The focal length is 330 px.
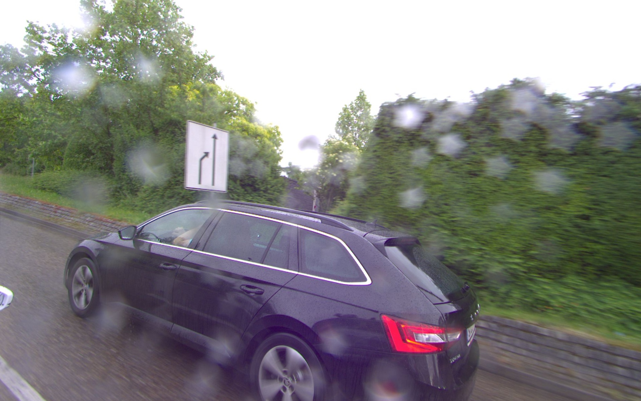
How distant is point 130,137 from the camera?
11641 millimetres

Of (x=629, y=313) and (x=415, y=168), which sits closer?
(x=629, y=313)

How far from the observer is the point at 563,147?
5371 millimetres

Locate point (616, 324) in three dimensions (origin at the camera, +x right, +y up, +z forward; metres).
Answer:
(3.94, -1.48, 4.41)

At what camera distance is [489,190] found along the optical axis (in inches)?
211

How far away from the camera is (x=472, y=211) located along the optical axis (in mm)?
5422

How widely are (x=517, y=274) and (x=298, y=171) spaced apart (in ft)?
28.1

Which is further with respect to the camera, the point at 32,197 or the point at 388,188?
the point at 32,197

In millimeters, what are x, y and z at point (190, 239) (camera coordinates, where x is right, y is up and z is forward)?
(-1363, -301, 3419)

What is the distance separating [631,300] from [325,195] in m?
11.4

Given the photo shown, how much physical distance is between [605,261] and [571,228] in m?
0.66

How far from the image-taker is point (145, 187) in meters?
11.1

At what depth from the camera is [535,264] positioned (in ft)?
16.3

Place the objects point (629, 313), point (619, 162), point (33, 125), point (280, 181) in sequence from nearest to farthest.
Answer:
point (629, 313) → point (619, 162) → point (280, 181) → point (33, 125)

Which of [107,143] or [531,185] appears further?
[107,143]

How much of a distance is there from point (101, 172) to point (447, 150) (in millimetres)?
16210

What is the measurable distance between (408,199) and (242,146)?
6.90 metres

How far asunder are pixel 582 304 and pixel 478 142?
112 inches

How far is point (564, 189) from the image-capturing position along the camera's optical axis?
5.07 metres

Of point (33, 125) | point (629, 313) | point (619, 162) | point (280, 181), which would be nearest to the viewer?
point (629, 313)

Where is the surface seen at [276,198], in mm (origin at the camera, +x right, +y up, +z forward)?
(-1626, 359, 11802)

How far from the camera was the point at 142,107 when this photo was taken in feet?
39.0

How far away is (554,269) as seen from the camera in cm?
500
